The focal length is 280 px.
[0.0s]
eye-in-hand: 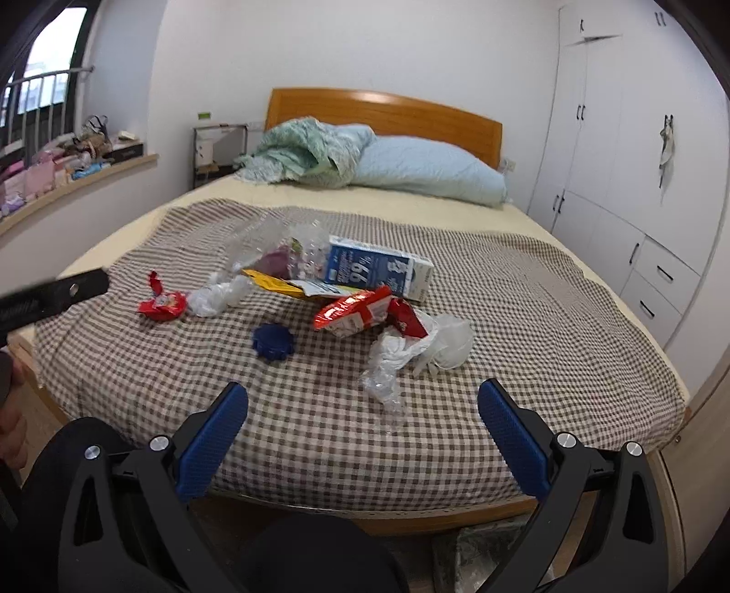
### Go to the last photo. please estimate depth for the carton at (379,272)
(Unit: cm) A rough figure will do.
~41cm

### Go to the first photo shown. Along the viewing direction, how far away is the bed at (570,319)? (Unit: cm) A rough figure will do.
~51cm

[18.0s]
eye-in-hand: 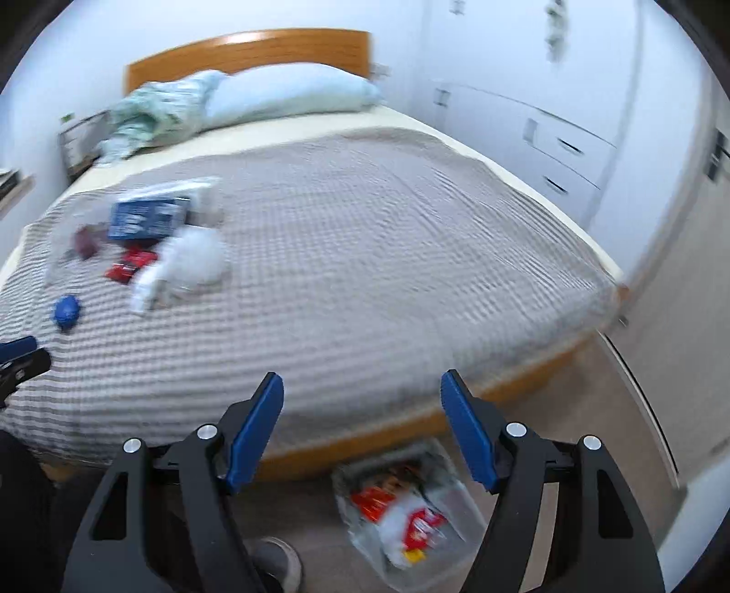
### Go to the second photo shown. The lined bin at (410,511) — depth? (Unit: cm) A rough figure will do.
~45cm

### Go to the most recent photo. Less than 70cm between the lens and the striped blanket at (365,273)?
Yep

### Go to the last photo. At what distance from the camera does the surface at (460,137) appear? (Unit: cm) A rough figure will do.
~143cm

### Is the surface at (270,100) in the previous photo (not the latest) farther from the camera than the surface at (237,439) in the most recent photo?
Yep

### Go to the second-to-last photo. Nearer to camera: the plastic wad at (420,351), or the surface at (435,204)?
The plastic wad at (420,351)

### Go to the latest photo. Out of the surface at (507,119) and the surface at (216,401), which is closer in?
The surface at (216,401)

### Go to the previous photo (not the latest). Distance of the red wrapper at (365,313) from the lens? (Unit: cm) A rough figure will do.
~29cm

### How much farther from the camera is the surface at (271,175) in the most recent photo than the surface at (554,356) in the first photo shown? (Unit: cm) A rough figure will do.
13cm

